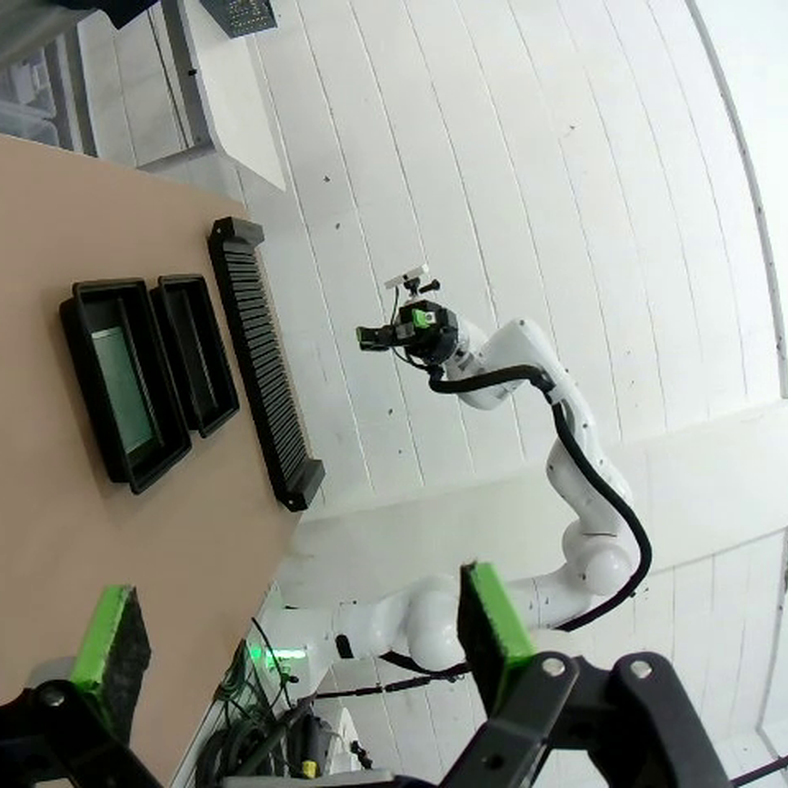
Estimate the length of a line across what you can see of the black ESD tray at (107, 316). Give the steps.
Actual span: about 19.0 cm
Edges: (97, 281), (154, 479)
Span in the image = sqrt((154 - 97)^2 + (479 - 281)^2) = 206 px
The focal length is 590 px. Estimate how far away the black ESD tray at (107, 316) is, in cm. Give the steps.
Distance = focal length * actual span / span in the image = 590 * 19.0 / 206 = 54.4 cm
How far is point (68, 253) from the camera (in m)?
0.501
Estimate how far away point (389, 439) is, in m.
2.108
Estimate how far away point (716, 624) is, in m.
2.065
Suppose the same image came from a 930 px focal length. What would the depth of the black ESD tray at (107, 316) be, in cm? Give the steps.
Distance = focal length * actual span / span in the image = 930 * 19.0 / 206 = 85.8 cm
